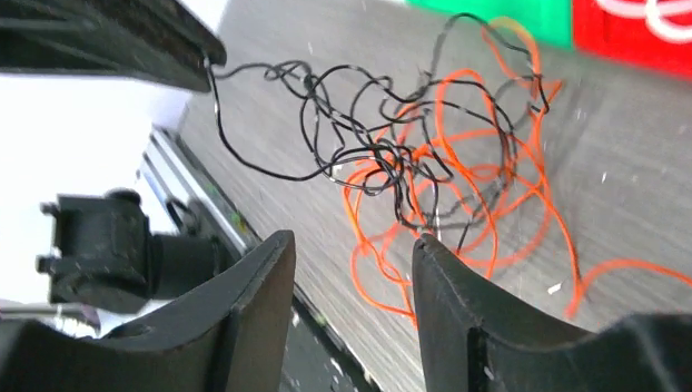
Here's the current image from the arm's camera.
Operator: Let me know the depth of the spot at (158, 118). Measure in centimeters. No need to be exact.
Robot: around 70 centimeters
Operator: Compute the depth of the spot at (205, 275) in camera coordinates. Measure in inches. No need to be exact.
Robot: around 17 inches
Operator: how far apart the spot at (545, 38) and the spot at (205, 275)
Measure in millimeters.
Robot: around 344 millimeters
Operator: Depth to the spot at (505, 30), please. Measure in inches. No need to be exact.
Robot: around 11 inches
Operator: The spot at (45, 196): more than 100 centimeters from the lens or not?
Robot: no
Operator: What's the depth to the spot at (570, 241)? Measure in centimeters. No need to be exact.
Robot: around 23 centimeters
